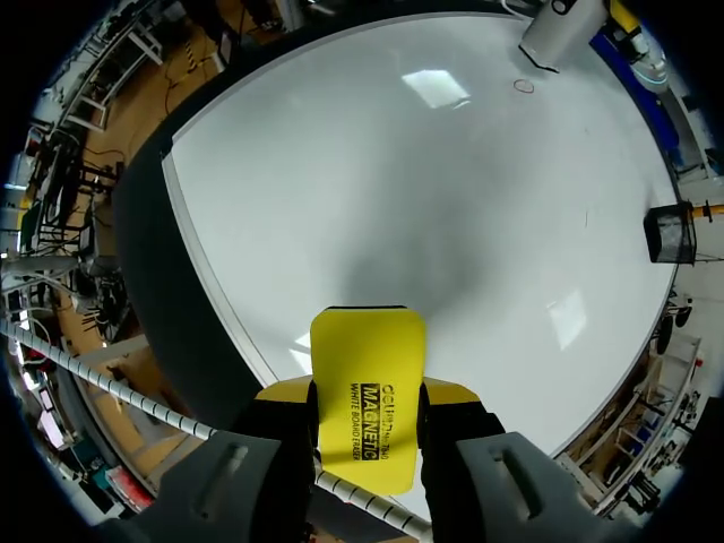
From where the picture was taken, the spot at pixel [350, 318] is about 9.2 centimeters away.
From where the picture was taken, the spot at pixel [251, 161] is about 16.6 centimeters away.
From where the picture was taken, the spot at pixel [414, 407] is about 8.7 centimeters away.
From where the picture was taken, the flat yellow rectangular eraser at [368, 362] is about 8.9 centimeters away.
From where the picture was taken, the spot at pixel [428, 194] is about 16.5 centimeters away.
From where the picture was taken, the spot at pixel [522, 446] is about 4.7 centimeters away.
